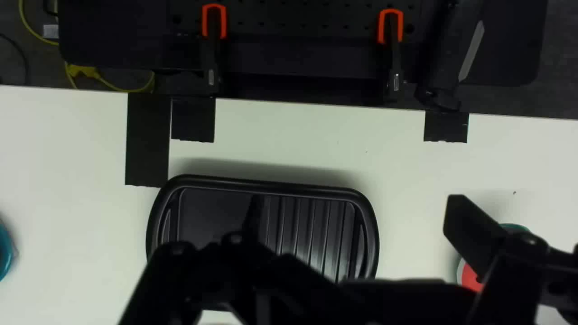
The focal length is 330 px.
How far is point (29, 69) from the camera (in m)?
1.132
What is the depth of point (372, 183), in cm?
38.8
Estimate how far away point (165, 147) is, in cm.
38.2
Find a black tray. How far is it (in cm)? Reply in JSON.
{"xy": [312, 221], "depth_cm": 38.8}
